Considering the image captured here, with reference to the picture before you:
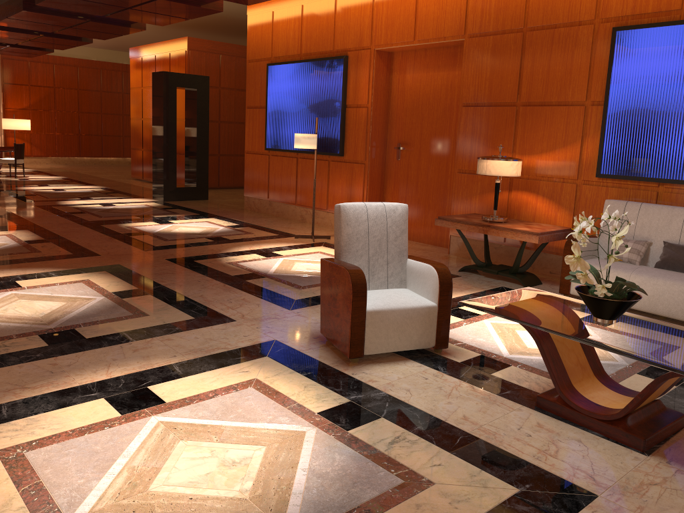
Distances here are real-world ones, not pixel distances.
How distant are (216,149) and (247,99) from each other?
13.2ft

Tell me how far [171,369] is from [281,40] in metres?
7.40

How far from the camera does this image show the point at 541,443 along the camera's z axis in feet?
9.37

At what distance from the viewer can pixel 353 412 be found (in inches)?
121

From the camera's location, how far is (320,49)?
29.7 ft

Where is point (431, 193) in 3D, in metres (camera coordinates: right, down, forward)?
(1.22, -0.54, 8.12)

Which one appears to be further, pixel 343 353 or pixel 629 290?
pixel 343 353

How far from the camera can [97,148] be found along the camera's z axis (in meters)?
21.9

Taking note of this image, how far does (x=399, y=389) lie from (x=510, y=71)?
452 cm

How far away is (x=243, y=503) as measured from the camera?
7.49 feet

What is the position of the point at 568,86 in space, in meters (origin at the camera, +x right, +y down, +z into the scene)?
(2.36, -1.52, 6.17)

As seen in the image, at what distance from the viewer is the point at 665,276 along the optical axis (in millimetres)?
4959

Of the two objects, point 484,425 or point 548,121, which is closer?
point 484,425

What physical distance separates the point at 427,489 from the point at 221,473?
2.81 ft

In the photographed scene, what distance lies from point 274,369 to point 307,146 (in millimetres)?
4569

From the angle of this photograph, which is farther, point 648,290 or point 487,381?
point 648,290

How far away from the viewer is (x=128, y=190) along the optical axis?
44.3 feet

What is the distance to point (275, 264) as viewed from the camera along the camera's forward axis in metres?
6.52

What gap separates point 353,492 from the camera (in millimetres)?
2389

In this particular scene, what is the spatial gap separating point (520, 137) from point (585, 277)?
4010mm

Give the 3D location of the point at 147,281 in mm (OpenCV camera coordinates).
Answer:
(-1818, 455, 5527)

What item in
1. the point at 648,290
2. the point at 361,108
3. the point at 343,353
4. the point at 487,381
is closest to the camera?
the point at 487,381

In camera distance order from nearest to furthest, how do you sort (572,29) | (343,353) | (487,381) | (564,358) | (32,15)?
(564,358) < (487,381) < (343,353) < (572,29) < (32,15)
